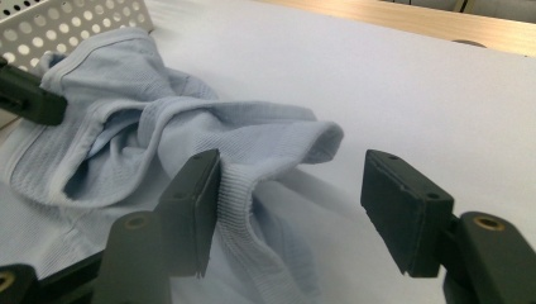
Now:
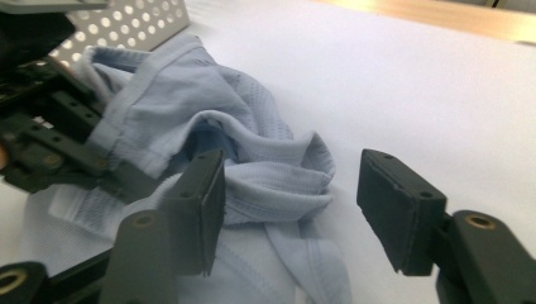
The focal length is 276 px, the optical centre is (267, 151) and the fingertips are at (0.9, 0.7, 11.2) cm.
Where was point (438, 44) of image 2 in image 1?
[384, 44]
